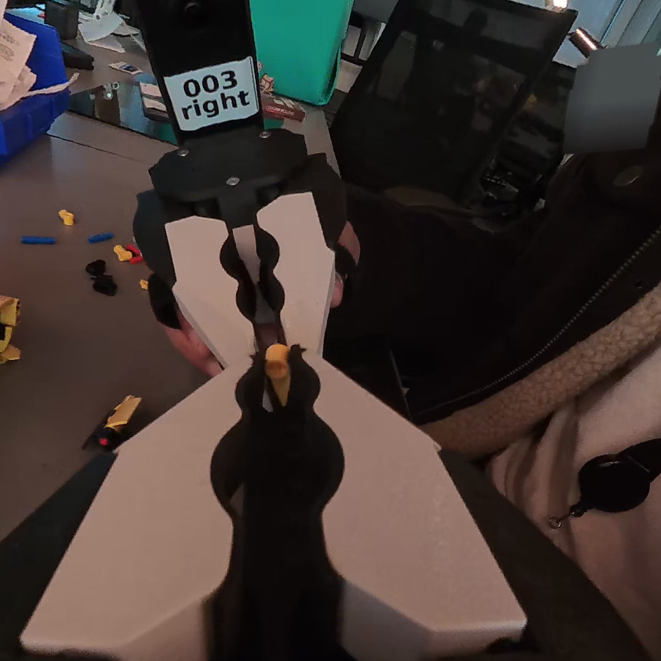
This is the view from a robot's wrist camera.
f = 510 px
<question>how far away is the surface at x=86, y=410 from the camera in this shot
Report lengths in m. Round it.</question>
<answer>0.27 m</answer>
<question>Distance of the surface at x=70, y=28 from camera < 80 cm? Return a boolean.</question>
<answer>false</answer>
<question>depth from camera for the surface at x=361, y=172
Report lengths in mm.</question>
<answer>1314 mm</answer>
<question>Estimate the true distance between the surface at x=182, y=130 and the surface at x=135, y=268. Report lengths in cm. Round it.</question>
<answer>19 cm</answer>
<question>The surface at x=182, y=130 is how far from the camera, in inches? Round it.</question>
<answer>10 in</answer>
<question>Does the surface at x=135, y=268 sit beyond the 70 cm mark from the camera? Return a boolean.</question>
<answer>false</answer>
